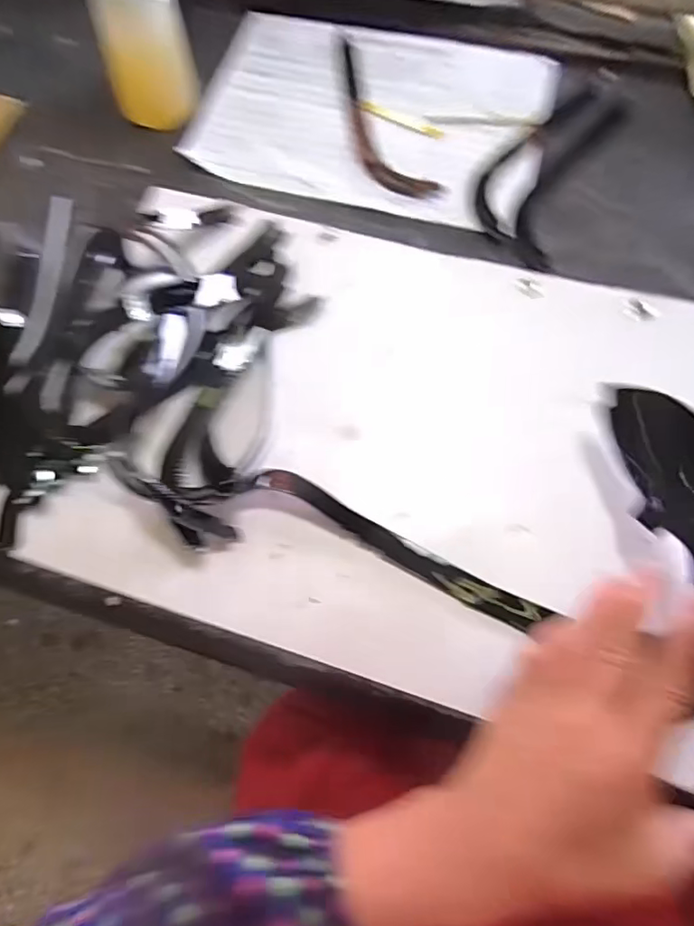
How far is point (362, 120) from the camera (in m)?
0.466
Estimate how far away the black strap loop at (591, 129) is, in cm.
44.2
